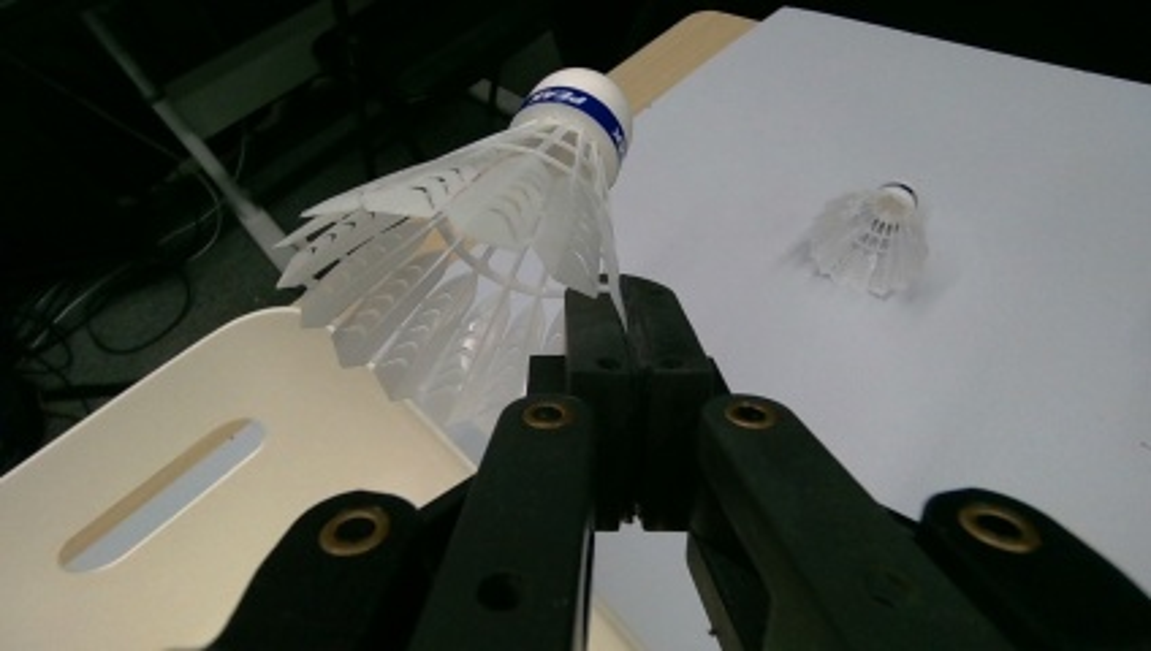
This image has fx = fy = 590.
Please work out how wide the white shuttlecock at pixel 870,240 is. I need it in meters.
0.066 meters
